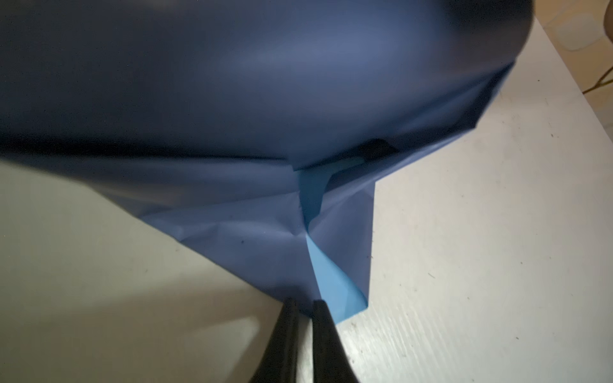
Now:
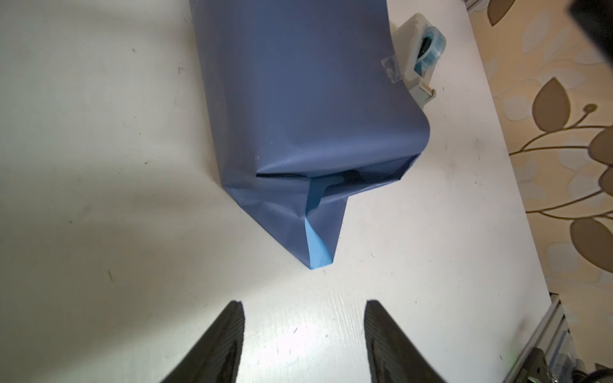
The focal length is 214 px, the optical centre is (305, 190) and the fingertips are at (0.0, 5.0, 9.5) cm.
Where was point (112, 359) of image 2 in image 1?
out of view
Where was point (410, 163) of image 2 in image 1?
[490, 94]
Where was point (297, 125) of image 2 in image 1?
out of view
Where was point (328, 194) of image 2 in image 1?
[337, 185]
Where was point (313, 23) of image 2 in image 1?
out of view
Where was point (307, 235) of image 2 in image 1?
[314, 266]
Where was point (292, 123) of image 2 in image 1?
out of view
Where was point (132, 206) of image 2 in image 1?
out of view
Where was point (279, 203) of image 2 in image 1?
[250, 219]
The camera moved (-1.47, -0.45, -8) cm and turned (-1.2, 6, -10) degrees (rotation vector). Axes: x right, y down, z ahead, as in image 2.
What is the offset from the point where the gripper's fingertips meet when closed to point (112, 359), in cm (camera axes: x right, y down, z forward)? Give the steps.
In image 1: out of view, so can't triangulate
Estimated depth ≈ 11.6 cm
Right of the camera ≈ -10.5 cm
Down from the camera ≈ 8.6 cm
From the fingertips = (right, down, depth) − fingertips = (-10.5, 8.6, 11.6) − (0.0, 5.0, 9.5) = (-10.5, 3.6, 2.1) cm
Between the fingers? no
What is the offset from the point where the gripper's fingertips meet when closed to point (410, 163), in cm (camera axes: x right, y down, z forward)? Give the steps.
In image 1: (490, 94)
Lens distortion: small
Corrected for the turn = (490, 94) rotated by (1.2, -6, 10) degrees = (468, 126)
Shift in x = 468 − 410 = 58 px
Pixels from centre = 468 − 305 = 163 px
Depth = (focal length × move right − pixels from centre × move ahead) ÷ shift = (214 × (-1.47) − 163 × (-8)) ÷ 58 = (-314.58 − (-1304)) ÷ 58 = 989.42 ÷ 58 = 17.1 cm
Right of the camera ≈ 8.3 cm
Down from the camera ≈ -2.0 cm
From the fingertips = (right, down, depth) − fingertips = (8.3, -2.0, 17.1) − (0.0, 5.0, 9.5) = (8.3, -7.0, 7.6) cm
Between the fingers? no
